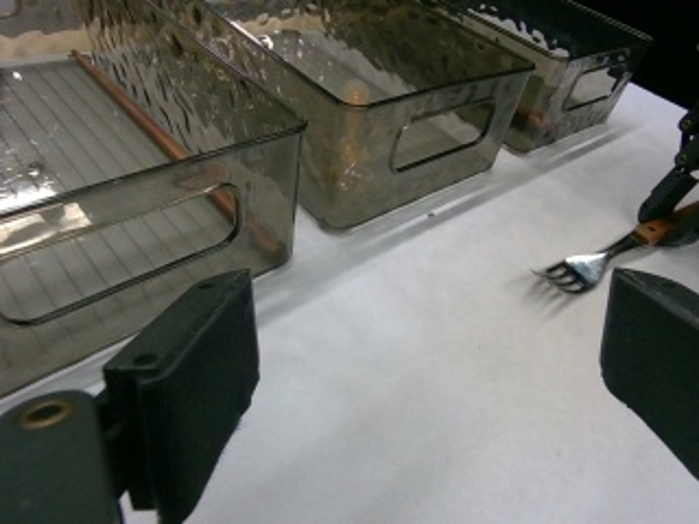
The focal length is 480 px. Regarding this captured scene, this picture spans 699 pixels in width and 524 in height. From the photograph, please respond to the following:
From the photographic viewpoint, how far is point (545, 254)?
0.907 feet

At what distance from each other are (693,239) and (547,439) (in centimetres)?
19.2

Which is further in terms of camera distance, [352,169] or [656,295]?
[352,169]

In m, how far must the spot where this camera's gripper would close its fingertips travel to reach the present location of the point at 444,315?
0.12

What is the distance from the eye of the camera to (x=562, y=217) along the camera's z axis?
0.31m

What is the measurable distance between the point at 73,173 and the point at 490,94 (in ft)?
0.77

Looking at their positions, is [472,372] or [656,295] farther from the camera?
[472,372]

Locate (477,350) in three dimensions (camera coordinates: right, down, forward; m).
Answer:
(0.060, 0.042, 0.218)

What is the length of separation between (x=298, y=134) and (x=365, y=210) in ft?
0.27

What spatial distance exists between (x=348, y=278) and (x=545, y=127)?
0.21 metres

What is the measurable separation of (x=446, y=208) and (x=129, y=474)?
254mm

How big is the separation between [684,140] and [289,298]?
277 mm

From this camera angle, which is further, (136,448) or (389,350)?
(389,350)

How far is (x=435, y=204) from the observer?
0.972ft

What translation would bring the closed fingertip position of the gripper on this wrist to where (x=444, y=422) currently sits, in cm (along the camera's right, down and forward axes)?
(1.9, 5.8, 7.8)

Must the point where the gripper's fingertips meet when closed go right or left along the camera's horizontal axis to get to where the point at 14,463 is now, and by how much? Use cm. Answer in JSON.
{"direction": "left", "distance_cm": 5.5}

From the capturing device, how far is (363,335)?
8.54 inches

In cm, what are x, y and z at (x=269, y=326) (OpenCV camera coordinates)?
(-3.5, 2.9, 21.4)

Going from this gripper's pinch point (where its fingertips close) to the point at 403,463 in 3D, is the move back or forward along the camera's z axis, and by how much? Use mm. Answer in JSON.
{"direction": "forward", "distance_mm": 64}

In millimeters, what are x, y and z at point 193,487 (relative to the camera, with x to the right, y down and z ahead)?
(-22, 33, 71)

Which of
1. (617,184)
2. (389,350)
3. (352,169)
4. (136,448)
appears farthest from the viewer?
(617,184)

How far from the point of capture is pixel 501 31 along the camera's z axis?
0.33 meters

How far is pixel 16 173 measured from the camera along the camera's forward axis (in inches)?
10.35

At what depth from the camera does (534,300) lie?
0.809 ft

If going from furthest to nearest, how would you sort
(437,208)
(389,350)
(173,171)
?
1. (437,208)
2. (389,350)
3. (173,171)

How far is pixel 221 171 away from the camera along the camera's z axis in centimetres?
17.6

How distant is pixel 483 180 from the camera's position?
325 mm
